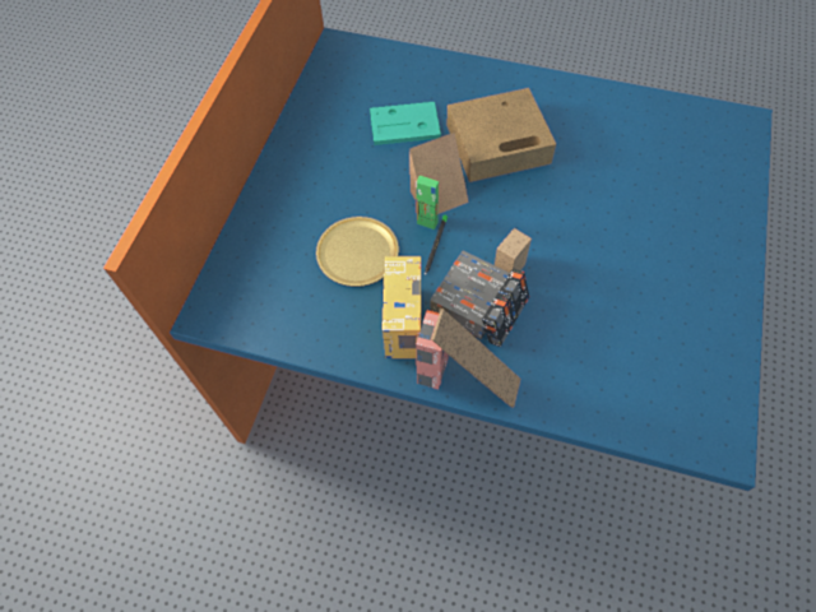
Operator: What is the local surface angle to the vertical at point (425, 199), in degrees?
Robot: 0
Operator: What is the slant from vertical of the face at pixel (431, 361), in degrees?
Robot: 0
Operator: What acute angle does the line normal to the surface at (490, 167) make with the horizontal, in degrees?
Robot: 0
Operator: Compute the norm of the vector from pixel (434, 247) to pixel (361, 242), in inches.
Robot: 5.3
